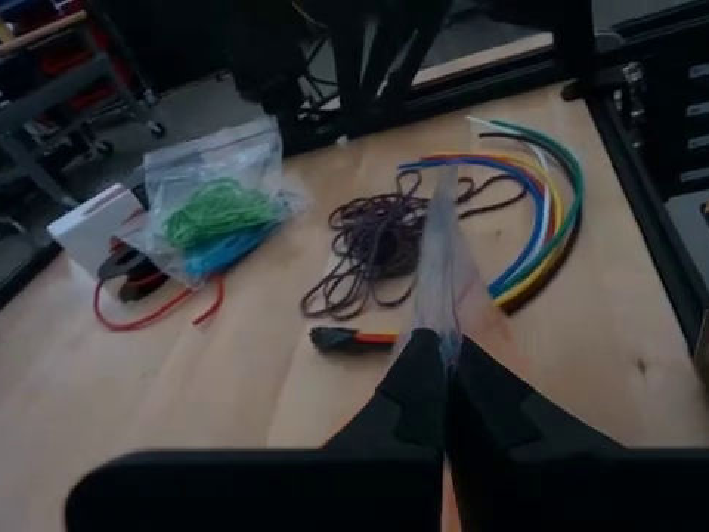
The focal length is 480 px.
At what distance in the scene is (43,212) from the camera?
147.74 inches

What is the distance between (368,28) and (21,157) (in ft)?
12.380

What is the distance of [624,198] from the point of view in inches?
13.43

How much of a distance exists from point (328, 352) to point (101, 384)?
0.715 feet

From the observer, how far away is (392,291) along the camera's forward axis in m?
0.366

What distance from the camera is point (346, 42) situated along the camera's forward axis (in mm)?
247

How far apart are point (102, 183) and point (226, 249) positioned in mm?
3631

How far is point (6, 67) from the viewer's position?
3.508 metres

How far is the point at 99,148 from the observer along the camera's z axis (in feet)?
13.813

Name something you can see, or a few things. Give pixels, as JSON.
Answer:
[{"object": "multicoloured cables", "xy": [539, 207]}]

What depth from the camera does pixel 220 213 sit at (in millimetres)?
497

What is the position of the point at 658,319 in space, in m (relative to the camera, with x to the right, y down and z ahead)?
(0.172, 0.031, 0.254)

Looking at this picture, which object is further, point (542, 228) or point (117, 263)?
point (117, 263)

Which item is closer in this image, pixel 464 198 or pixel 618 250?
pixel 618 250

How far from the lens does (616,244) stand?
1.016ft

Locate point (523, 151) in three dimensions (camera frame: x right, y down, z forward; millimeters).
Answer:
(162, -109, 443)

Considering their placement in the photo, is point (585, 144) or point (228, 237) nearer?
point (585, 144)

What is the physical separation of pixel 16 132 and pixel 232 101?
155.8 cm
